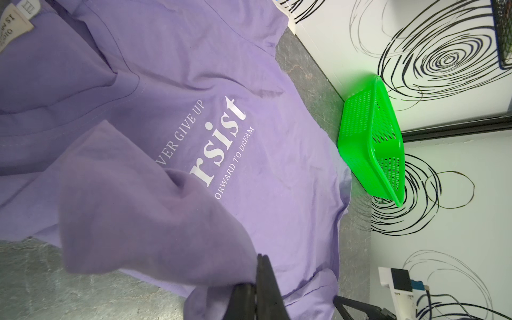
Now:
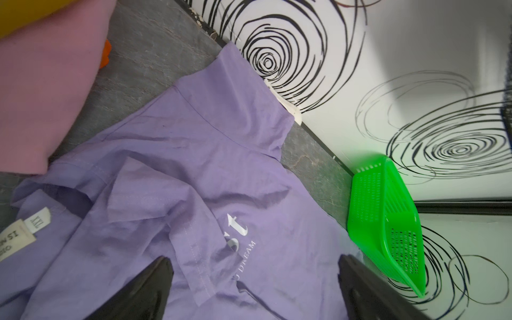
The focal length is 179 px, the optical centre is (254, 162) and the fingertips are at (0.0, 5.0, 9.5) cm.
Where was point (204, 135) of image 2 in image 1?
[197, 8]
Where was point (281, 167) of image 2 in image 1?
[276, 63]
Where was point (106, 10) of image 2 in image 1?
out of view
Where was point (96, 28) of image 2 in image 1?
out of view
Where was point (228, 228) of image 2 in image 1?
[227, 110]
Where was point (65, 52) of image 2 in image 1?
out of view
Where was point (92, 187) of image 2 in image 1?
[90, 20]
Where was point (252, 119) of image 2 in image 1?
[245, 8]
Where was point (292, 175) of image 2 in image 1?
[286, 76]
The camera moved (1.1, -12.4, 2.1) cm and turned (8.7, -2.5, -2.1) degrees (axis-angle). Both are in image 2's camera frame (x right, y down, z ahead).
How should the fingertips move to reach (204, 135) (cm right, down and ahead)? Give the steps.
Match in image 1: (197, 8)
Lens distortion: small, but non-square pixels can throw off triangulation
Depth ≈ 25.4 cm
Right of the camera ≈ -7.1 cm
Down from the camera ≈ -3.6 cm
Offset = (right, down, depth) - fingertips = (-7.1, -3.6, 25.4) - (0.0, 5.0, 9.5) = (-7.1, -8.6, 15.9) cm
Would the fingertips close on that exact spot? no
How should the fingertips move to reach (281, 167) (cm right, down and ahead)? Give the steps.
Match in image 1: (276, 63)
Lens distortion: small, but non-square pixels can throw off triangulation
Depth ≈ 33.1 cm
Right of the camera = (x - centre x) * depth / focal length = (281 - 254) * 33.1 / 179 = 5.0 cm
Down from the camera = (y - centre y) * depth / focal length = (167 - 162) * 33.1 / 179 = 0.9 cm
Offset = (right, down, depth) - fingertips = (5.0, 0.9, 33.1) - (0.0, 5.0, 9.5) = (5.0, -4.1, 23.6) cm
Would the fingertips close on that exact spot? no
